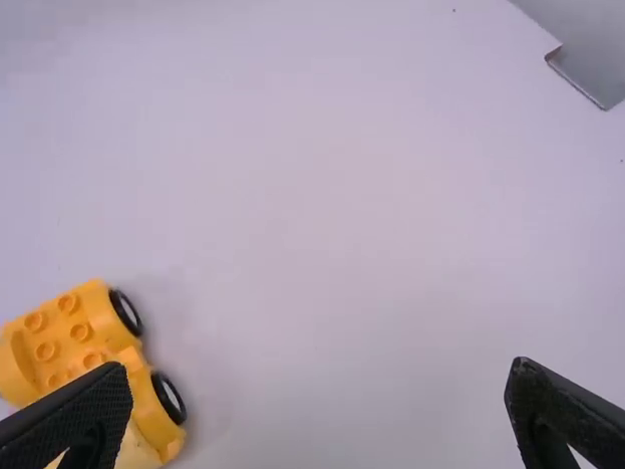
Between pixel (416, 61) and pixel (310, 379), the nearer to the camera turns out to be pixel (310, 379).
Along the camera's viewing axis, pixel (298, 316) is 0.216 m out.
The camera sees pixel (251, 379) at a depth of 0.201 m.
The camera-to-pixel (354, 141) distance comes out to 0.268 m.
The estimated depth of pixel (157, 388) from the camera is 0.173 m.
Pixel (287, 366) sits 0.205 m from the camera.
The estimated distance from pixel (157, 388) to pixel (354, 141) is 0.189 m.
